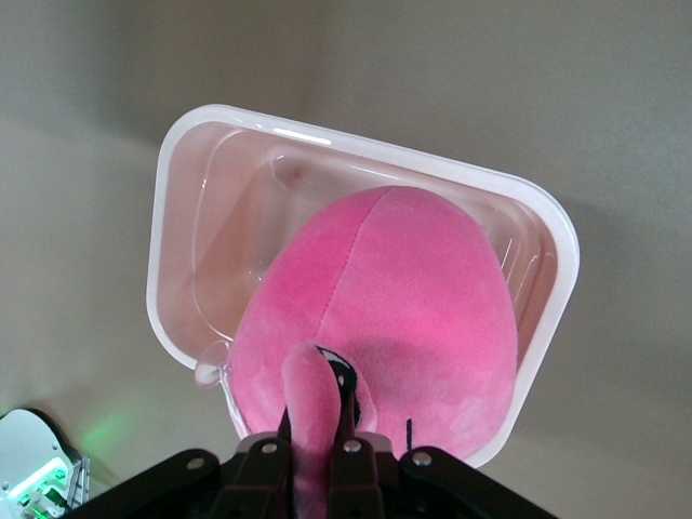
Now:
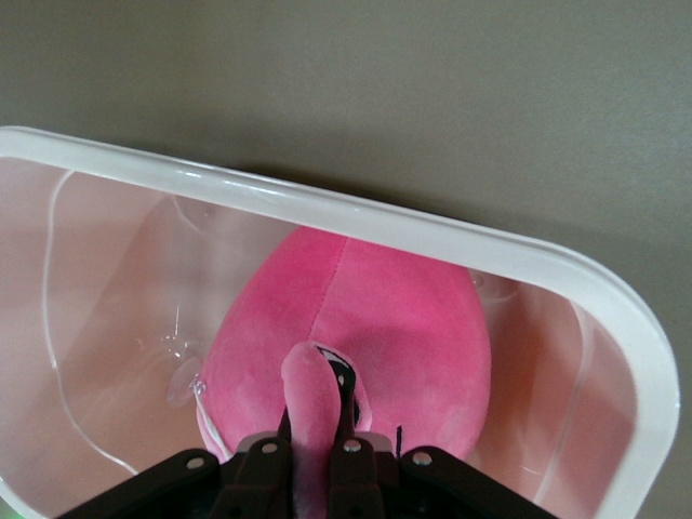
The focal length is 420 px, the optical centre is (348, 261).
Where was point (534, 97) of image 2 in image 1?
[524, 107]
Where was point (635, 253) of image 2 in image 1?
[586, 212]
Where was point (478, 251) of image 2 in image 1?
[477, 178]
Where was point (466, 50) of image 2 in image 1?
[481, 74]
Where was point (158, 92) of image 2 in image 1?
[267, 90]
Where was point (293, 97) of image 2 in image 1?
[363, 99]
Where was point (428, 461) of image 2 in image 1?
on the gripper
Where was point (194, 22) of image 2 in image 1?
[298, 45]
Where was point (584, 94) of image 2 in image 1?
[555, 106]
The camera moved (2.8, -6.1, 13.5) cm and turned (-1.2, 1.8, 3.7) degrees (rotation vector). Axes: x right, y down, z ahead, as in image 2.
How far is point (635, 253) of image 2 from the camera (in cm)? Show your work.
In image 1: (586, 212)
Lens distortion: small
Without the rotation = (586, 212) rotated by (1.2, -1.8, -3.7) degrees = (566, 189)
Shift in x = 566 - 635 = -69 px
Pixels from centre = 566 - 348 = 218 px
Depth = (focal length * move right - pixels from centre * move ahead) / shift = (420 * 2.8 - 218 * 13.5) / (-69) = (1176 - 2943) / (-69) = -1767 / (-69) = 25.6 cm
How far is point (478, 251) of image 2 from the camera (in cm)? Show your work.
In image 1: (477, 178)
Lens distortion: small
Without the rotation = (477, 178) rotated by (1.2, -1.8, -3.7) degrees = (457, 162)
Shift in y = 162 - 251 = -89 px
Pixels from centre = 162 - 261 = -99 px
Depth = (focal length * move down - pixels from centre * move ahead) / shift = (420 * (-6.1) - (-99) * 13.5) / (-89) = (-2562 - (-1336.5)) / (-89) = -1225.5 / (-89) = 13.8 cm
